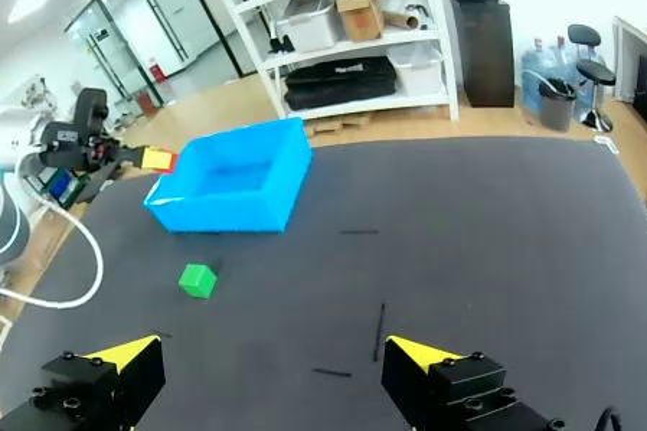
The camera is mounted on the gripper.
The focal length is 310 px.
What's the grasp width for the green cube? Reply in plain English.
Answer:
Around 4.6cm across.
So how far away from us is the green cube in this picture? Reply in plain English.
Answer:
35.5cm from the camera.
